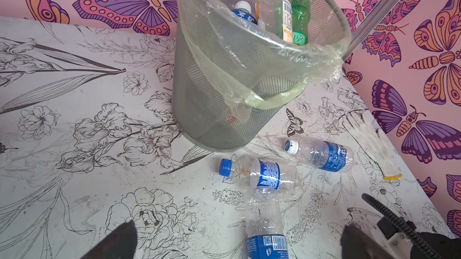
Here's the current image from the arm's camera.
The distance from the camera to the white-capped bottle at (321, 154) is 19 inches.
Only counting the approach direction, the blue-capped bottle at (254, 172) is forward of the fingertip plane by 10 inches.
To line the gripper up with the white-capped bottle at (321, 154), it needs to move 7 inches right.
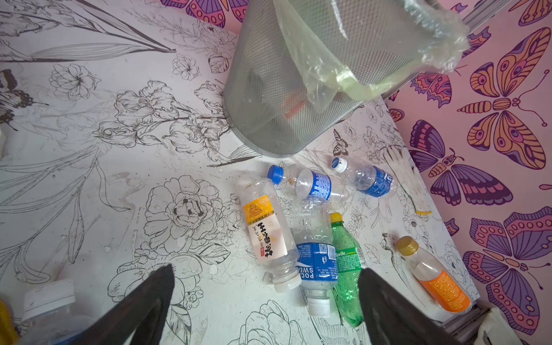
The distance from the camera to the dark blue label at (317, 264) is 11 inches.
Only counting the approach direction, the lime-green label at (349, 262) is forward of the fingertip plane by 6 inches.
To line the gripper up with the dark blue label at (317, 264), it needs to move 3 inches right.
